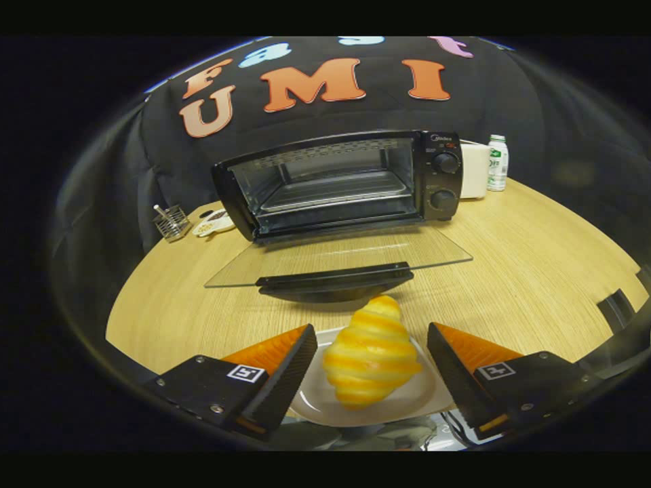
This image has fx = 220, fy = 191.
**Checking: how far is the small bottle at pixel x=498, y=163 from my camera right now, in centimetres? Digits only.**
40.9

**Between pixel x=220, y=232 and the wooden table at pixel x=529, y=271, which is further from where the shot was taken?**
pixel x=220, y=232

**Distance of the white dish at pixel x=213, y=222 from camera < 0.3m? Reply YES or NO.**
NO

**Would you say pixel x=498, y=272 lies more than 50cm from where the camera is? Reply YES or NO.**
NO

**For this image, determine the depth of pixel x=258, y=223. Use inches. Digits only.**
14.8

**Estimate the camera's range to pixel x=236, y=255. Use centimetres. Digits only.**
39.9

